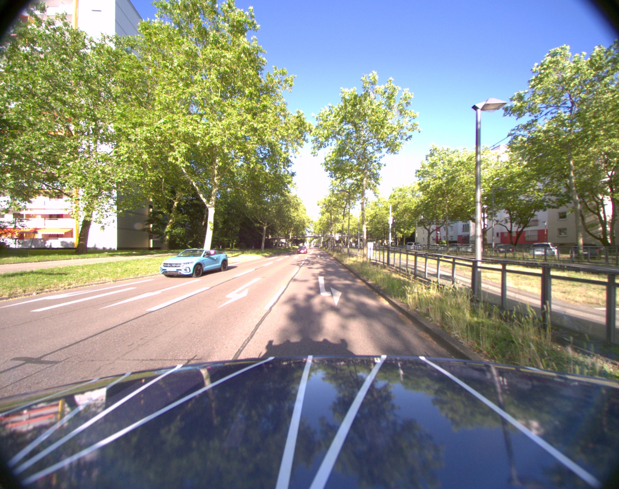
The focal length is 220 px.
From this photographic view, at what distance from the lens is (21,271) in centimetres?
1036

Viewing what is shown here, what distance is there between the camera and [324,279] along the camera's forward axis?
10496mm

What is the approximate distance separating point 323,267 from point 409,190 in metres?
28.6

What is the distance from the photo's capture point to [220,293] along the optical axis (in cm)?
807

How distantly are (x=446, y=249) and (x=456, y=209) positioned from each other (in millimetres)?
14881

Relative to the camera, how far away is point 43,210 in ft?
101

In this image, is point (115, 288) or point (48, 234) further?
point (48, 234)

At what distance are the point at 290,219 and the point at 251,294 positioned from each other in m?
41.6

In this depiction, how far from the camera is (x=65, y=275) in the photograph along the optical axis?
32.9ft

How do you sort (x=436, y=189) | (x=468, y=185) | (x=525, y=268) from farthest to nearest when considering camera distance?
1. (x=468, y=185)
2. (x=436, y=189)
3. (x=525, y=268)

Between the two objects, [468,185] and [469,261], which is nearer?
[469,261]

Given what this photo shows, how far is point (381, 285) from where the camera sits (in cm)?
702

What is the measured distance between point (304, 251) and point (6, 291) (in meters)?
31.6

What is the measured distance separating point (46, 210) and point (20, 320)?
3998 cm

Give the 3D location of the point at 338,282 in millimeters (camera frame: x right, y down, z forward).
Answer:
(1205, 1548, 9446)

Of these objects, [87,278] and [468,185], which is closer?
[87,278]

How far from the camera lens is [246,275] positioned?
12.5 metres

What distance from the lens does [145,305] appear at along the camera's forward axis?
6.54 metres

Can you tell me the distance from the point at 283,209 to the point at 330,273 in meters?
27.4

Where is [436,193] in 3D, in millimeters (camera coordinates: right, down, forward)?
(16291, -6954, 28063)

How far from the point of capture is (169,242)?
28.9 m

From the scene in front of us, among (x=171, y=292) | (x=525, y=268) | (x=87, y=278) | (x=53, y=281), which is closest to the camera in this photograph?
(x=171, y=292)

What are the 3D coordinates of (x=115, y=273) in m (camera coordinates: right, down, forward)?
(-10.14, 1.36, 11.28)
